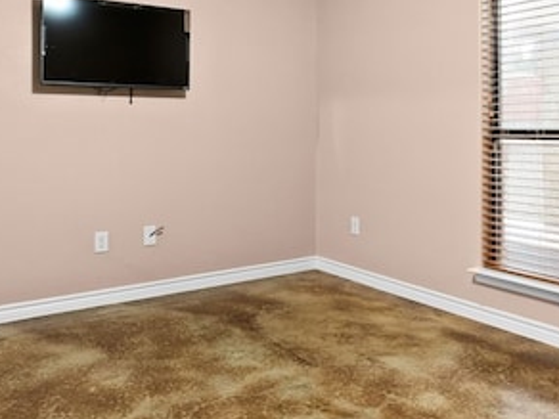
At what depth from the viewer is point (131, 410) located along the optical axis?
245cm

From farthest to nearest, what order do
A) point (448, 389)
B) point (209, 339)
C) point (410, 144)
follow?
1. point (410, 144)
2. point (209, 339)
3. point (448, 389)

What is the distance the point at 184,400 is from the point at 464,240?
6.00 feet

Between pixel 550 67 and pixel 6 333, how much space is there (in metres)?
3.07

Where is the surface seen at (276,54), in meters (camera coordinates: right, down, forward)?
(-0.02, -1.11, 4.35)

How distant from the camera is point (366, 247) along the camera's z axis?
427 cm

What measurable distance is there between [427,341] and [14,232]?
7.49 ft

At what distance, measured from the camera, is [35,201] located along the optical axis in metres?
3.55

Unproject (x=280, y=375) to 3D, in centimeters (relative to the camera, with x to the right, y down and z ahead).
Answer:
(1, 70, 276)

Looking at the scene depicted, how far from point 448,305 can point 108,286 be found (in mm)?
2013

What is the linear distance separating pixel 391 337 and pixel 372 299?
0.70 meters

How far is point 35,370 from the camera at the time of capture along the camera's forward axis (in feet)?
9.36

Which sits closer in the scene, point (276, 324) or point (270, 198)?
point (276, 324)

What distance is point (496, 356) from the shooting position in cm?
296

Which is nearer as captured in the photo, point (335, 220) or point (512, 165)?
point (512, 165)

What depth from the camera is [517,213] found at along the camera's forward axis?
10.8ft

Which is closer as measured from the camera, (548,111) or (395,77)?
(548,111)

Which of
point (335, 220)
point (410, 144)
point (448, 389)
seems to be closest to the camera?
point (448, 389)

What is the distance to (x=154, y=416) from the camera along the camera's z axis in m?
2.40

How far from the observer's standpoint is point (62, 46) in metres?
3.43

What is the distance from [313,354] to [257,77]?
81.6 inches

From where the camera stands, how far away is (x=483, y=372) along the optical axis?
2.78m

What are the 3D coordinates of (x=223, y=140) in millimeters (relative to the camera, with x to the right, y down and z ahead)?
(-379, -476, 4198)
